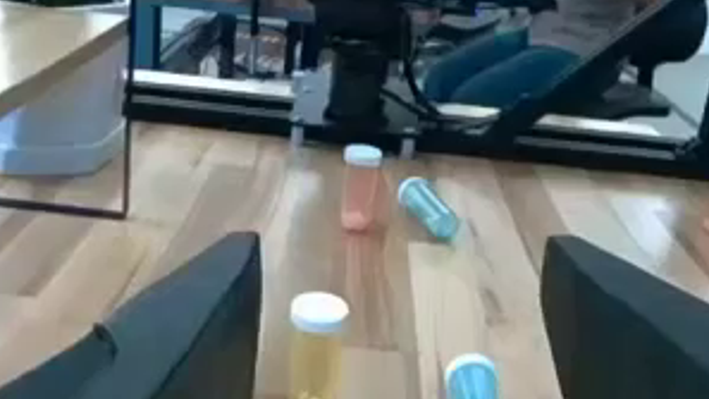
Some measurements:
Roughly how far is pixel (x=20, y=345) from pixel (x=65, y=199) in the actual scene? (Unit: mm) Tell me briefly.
~187 mm
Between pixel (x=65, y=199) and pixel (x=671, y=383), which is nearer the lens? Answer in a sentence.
Pixel (x=671, y=383) is closer.
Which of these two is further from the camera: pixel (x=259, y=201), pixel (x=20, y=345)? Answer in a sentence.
The farther one is pixel (x=259, y=201).
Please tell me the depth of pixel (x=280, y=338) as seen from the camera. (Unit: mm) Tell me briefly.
Around 440 mm.
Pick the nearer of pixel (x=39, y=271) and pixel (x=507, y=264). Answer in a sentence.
Pixel (x=39, y=271) is in front.
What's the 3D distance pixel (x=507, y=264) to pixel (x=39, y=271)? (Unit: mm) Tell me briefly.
~312 mm
